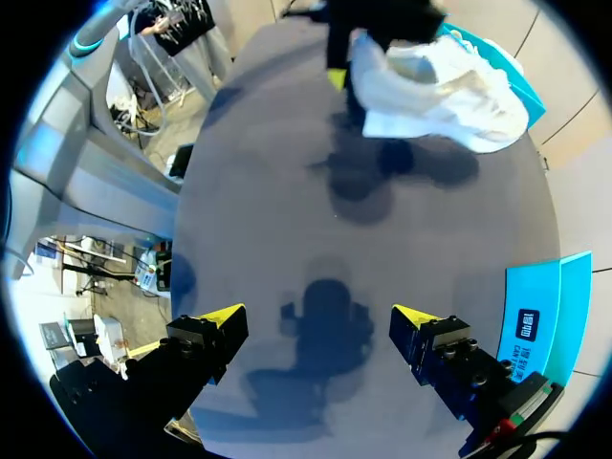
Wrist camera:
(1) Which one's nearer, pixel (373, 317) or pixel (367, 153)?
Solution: pixel (373, 317)
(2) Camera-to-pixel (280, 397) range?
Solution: roughly 25.2 cm
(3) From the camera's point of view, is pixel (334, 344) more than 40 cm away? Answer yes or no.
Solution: no
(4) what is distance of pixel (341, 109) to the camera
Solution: roughly 34.1 cm
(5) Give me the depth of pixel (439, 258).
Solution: roughly 27.8 cm
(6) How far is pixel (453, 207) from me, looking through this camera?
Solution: roughly 29.1 cm
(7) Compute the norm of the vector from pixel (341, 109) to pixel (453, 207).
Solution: roughly 28.0 cm
